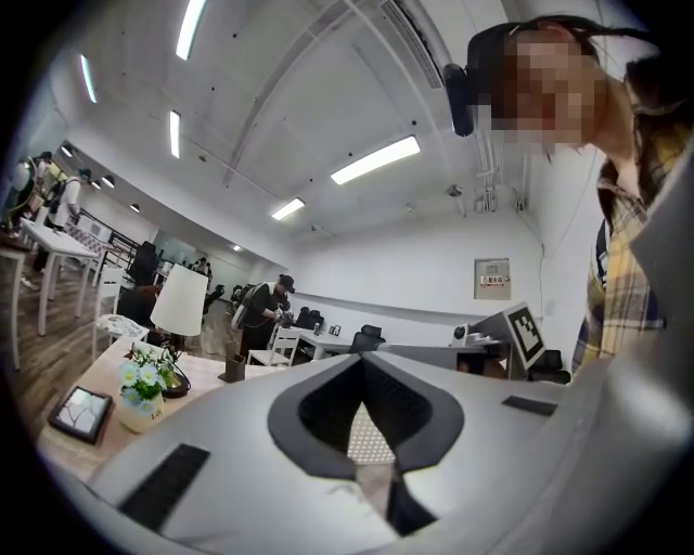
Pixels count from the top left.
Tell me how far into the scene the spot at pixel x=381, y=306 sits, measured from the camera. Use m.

2.60 m

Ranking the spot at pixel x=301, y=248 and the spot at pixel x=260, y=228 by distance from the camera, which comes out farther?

the spot at pixel x=301, y=248

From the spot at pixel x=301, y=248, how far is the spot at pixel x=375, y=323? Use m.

3.27 m

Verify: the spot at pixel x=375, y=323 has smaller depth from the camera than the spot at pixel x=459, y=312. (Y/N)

N

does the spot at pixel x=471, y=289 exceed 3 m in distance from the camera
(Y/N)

N

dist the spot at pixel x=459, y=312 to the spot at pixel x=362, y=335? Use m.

1.36 m

